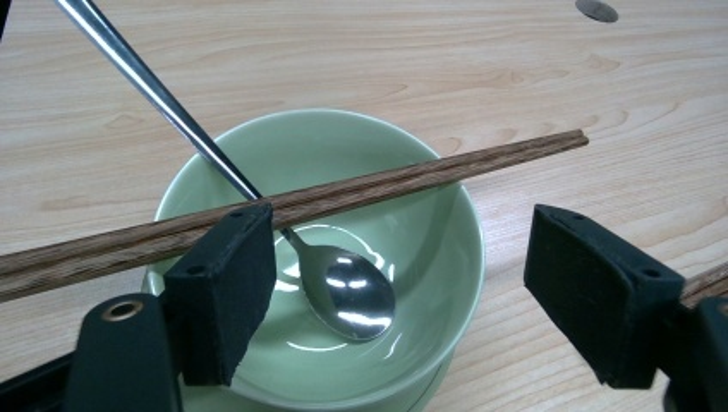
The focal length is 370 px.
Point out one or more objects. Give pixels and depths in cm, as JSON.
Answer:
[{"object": "pale green bowl", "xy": [430, 284], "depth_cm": 16.7}, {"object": "metal spoon", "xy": [344, 290], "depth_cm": 16.2}]

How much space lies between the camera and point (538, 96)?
0.31 m

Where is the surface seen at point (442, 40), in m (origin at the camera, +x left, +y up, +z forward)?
(-0.071, 0.152, 0.339)

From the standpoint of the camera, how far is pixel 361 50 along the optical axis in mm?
313

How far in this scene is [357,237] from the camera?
0.20 m

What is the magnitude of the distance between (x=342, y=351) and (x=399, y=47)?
0.855 ft

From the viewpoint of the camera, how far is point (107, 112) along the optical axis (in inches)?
9.44

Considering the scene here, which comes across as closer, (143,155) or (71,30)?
(143,155)

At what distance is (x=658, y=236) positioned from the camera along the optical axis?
0.25 metres

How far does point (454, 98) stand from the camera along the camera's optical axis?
296 millimetres

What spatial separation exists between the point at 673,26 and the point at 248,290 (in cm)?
55.6

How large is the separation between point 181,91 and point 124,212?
0.327 feet

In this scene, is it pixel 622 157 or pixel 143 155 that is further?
pixel 622 157

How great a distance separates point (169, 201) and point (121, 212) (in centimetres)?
9.4

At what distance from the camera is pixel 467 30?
0.35 meters

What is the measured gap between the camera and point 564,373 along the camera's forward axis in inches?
7.48

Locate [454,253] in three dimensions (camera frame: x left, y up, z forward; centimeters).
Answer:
(-3.7, -1.9, 15.6)

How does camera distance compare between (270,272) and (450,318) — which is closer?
(270,272)
